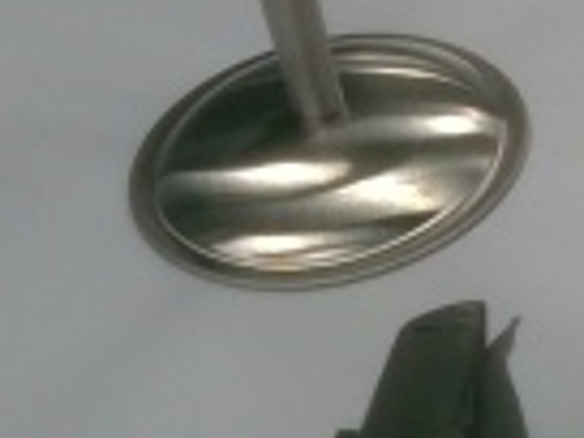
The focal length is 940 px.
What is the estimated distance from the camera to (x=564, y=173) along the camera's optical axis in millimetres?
318

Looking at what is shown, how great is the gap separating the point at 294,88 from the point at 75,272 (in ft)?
0.313

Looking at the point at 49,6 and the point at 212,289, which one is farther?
the point at 49,6

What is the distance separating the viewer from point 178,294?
1.030 feet

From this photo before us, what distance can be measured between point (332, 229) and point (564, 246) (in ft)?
0.249

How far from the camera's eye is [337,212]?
31.6 cm

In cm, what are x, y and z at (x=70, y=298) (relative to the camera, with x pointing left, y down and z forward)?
(6.8, 2.6, 32.4)

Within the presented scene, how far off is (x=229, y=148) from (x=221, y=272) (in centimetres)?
5.6

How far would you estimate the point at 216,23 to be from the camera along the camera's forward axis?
17.03 inches

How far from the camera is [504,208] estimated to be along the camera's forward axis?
31.1 centimetres

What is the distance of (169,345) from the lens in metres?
0.298

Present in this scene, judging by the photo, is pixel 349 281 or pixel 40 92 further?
pixel 40 92

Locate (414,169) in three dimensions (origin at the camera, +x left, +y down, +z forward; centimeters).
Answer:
(-4.2, -1.7, 32.4)

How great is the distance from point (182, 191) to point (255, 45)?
100 millimetres

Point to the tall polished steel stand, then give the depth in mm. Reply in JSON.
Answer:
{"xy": [328, 156], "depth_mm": 334}

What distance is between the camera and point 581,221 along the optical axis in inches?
11.75

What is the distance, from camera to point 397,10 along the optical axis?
1.359 feet
